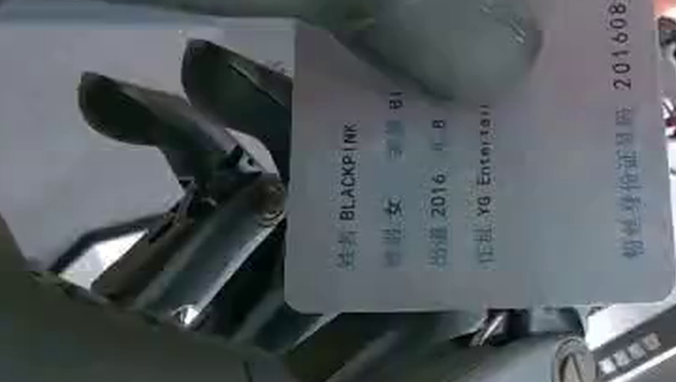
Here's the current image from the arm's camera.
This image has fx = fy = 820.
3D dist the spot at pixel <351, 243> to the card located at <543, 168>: 0.031 metres
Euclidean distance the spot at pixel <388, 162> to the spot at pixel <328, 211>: 0.011 metres
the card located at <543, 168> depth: 0.121 metres
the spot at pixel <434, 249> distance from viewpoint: 0.123 metres
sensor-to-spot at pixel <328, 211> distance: 0.126 metres
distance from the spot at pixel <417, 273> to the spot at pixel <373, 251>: 0.007 metres
